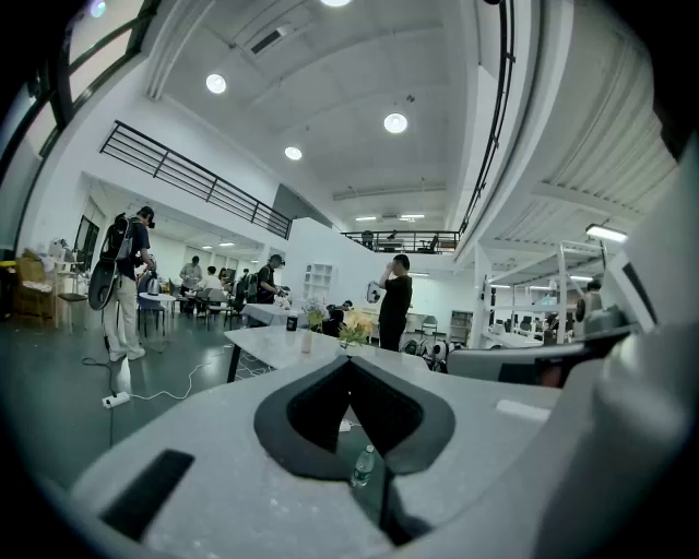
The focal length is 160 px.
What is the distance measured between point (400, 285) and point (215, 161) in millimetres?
5602

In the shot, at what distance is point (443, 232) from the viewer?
17.305 ft

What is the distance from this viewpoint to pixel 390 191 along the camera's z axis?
6.764 metres

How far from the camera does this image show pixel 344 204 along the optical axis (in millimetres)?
8274

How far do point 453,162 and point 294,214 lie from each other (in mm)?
6113

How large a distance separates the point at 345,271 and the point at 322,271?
27.31 inches

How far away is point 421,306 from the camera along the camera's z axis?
586.8cm

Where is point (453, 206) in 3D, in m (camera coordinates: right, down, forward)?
(4.166, -2.699, 5.702)

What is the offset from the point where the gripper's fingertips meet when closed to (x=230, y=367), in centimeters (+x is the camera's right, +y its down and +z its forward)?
(-74.9, 53.1, 71.2)

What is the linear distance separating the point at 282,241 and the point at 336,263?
2.351 metres

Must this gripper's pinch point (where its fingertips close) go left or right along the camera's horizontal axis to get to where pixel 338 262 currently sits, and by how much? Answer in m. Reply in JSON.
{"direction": "left", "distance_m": 0.342}

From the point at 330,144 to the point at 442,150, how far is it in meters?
3.688

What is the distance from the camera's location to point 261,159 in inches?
172.23

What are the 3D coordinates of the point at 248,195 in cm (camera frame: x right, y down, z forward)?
(-311.8, -242.3, 436.1)

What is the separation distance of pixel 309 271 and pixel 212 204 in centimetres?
333.2

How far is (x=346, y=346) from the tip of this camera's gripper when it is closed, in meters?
0.643

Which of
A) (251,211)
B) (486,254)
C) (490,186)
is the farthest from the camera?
(251,211)

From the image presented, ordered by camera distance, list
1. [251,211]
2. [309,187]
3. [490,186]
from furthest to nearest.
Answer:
[309,187] → [251,211] → [490,186]

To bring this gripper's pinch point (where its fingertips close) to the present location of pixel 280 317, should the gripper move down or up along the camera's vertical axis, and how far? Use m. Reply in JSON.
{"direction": "down", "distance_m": 0.461}

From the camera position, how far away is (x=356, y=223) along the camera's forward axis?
9364 millimetres

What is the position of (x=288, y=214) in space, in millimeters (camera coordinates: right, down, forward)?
(-2382, -2353, 6075)

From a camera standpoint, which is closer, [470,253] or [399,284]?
[399,284]

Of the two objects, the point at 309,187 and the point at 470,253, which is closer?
the point at 470,253

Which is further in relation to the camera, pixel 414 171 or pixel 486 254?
pixel 414 171

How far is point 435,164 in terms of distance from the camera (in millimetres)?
4787

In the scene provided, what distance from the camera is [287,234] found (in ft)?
19.376

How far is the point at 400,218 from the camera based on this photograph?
26.963 feet
